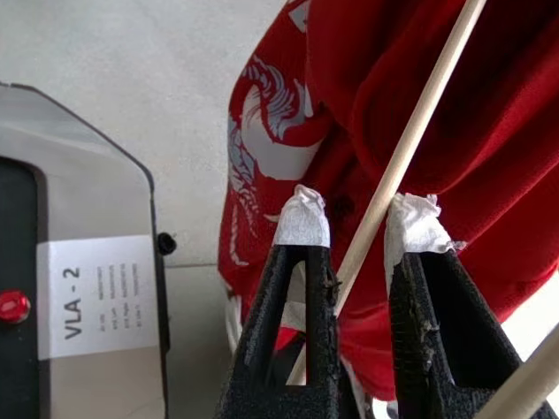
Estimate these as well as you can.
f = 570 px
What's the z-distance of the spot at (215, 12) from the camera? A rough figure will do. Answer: About 941 millimeters.
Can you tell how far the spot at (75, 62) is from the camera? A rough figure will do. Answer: The spot at (75, 62) sits about 870 millimeters away.
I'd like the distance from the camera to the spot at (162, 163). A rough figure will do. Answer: Looks like 840 millimeters.
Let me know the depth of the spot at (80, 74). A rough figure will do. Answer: Somewhere near 865 millimeters.
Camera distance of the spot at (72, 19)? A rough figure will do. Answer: 893 millimeters, roughly.
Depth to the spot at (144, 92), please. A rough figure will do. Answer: The depth is 873 millimeters.
